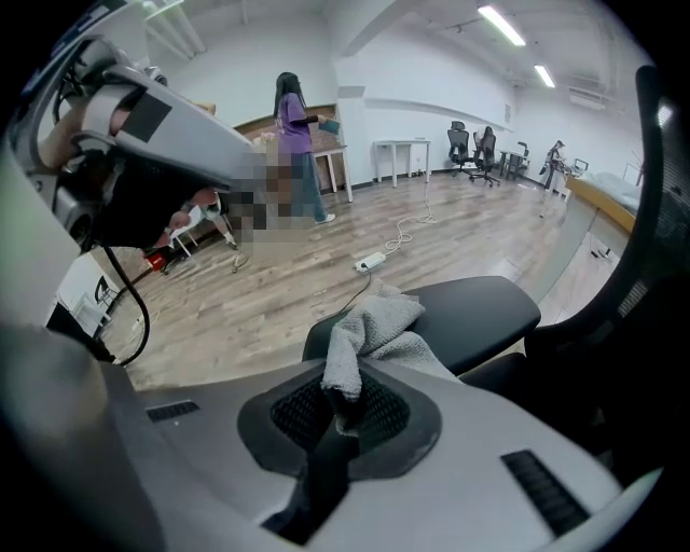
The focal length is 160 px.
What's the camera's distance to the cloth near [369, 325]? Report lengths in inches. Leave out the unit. 4.5
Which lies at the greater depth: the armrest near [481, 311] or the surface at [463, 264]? surface at [463, 264]
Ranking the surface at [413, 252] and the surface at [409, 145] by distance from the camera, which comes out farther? surface at [409, 145]
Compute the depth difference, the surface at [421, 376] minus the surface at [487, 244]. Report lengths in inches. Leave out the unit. -41.8
